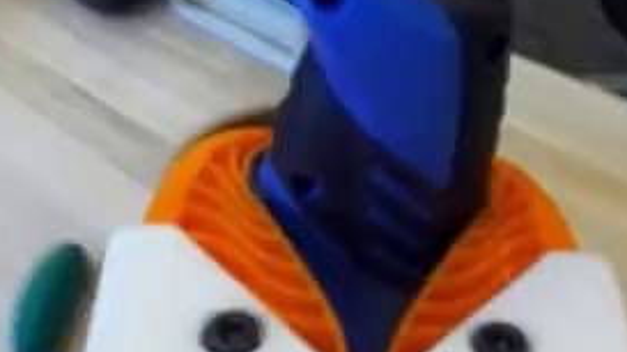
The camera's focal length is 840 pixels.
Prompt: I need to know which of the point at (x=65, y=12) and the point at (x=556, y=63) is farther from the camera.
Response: the point at (x=556, y=63)

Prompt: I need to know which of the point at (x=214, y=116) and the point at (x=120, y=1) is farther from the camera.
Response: the point at (x=120, y=1)

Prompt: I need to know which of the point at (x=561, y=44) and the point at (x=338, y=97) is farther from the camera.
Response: the point at (x=561, y=44)

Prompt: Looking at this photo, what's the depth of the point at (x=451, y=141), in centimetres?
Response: 16.1cm

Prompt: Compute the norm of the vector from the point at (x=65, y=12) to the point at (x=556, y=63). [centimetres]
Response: 168.3cm

